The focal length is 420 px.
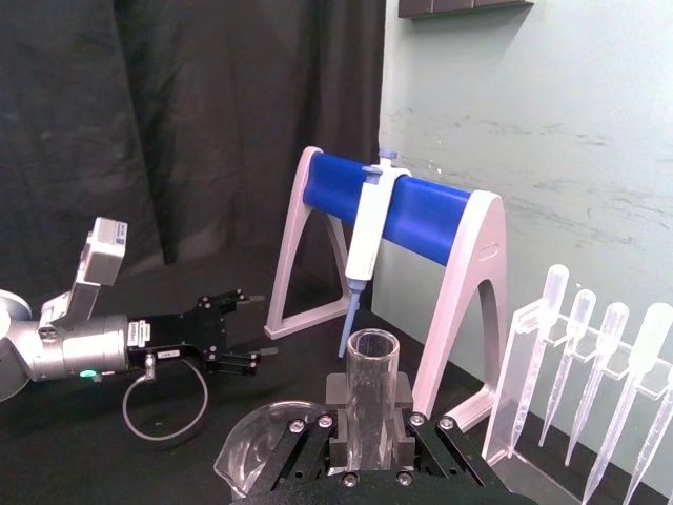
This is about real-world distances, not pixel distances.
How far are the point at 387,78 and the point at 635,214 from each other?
55.4 centimetres

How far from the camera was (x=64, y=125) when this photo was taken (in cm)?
65.3

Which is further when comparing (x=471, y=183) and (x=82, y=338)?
(x=471, y=183)

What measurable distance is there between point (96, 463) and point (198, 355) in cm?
14.7

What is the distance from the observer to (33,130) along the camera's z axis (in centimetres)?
63.6

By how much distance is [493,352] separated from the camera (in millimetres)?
455

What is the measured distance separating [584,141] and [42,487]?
0.82 m

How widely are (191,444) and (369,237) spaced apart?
29.2 centimetres

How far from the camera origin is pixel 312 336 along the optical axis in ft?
2.07

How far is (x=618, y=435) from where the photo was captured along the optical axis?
1.031 feet

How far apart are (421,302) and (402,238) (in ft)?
2.04

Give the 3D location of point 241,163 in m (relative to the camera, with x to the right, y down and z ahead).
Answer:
(-0.194, -0.184, 0.849)

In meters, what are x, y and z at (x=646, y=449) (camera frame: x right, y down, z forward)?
(0.227, 0.144, 0.301)

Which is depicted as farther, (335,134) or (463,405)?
(335,134)

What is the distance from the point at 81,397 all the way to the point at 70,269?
0.34 m

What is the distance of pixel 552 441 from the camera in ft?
1.49

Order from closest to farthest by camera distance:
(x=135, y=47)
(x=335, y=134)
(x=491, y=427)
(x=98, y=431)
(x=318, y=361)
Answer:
(x=491, y=427) < (x=98, y=431) < (x=318, y=361) < (x=135, y=47) < (x=335, y=134)

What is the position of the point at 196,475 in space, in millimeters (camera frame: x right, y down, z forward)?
(-139, 221, 409)

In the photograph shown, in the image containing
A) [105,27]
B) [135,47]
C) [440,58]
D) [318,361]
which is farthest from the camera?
[440,58]

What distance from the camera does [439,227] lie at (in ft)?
1.27

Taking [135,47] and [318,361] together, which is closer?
[318,361]

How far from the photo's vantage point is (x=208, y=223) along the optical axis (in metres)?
0.87

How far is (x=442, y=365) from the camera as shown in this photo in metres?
0.38
